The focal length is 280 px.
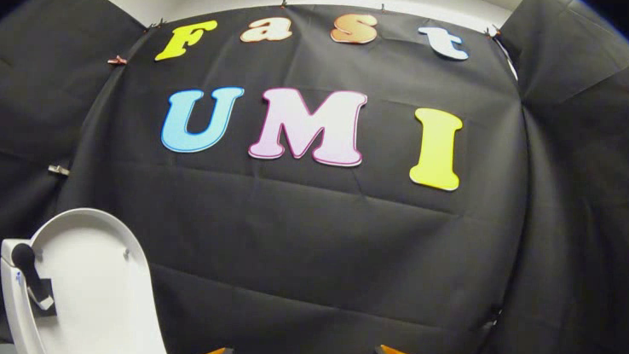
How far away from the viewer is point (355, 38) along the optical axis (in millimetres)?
1089

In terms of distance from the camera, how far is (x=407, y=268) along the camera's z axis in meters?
0.70

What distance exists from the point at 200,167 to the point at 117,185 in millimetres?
437

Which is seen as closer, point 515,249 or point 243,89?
point 515,249

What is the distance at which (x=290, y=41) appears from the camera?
3.665ft

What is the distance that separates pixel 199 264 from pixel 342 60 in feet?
3.28

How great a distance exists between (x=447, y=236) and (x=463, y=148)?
1.080 feet

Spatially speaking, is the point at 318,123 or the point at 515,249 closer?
the point at 515,249

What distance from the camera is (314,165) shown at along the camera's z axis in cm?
85.4

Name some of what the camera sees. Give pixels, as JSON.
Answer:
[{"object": "white tank", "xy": [10, 297]}]

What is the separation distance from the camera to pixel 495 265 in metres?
0.62

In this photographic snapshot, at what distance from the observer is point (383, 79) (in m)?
0.96

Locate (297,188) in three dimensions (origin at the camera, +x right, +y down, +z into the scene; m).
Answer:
(-0.049, 0.037, 0.833)

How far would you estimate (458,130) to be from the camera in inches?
32.76

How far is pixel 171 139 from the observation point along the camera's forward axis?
1.00m

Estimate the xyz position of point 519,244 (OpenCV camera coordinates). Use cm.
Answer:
(57.9, 17.4, 61.2)

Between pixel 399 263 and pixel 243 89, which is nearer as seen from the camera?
pixel 399 263

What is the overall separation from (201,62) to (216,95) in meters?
0.31
